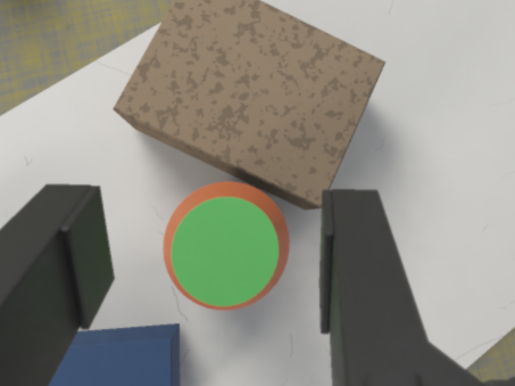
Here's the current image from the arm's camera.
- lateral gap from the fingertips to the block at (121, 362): left: 5.5 cm
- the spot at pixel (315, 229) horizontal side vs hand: right
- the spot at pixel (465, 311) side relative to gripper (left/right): right
